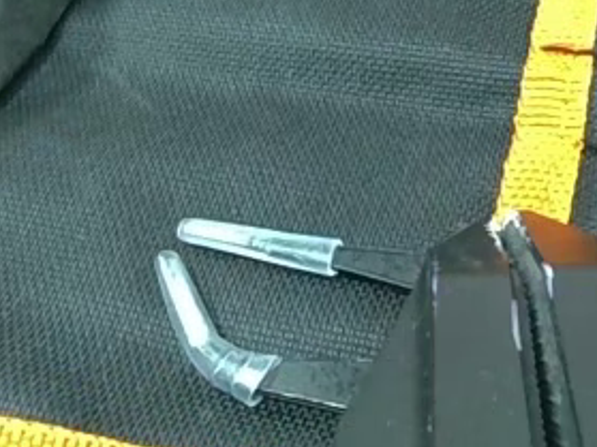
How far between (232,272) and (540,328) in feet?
0.18

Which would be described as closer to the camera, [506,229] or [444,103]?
[506,229]

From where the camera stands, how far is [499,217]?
113 mm

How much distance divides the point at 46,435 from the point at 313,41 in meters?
0.07

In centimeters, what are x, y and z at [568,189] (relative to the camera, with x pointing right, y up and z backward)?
(3.7, 0.5, -11.2)

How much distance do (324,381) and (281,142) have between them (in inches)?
1.62

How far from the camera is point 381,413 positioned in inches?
2.62

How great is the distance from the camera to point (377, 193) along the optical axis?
12.1cm

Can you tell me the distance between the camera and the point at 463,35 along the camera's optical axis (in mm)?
131

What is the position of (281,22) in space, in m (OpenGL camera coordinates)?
(-0.003, 0.033, -0.140)

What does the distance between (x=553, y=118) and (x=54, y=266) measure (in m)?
0.07

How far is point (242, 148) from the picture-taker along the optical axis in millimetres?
131

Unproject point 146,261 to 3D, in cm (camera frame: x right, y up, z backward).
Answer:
(-2.1, -0.5, -12.1)

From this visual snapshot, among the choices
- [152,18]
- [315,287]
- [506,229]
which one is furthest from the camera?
[152,18]

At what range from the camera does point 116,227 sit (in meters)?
0.12

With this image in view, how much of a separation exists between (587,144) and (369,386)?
62mm

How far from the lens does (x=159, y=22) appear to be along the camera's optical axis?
5.89 inches

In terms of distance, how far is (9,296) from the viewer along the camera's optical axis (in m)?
0.12

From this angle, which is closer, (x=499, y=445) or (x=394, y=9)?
(x=499, y=445)

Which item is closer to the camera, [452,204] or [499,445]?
[499,445]

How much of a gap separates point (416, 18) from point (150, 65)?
45mm

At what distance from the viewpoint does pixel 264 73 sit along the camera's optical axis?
0.14 meters

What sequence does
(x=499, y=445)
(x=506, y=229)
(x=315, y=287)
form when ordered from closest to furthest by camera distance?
(x=499, y=445) < (x=506, y=229) < (x=315, y=287)
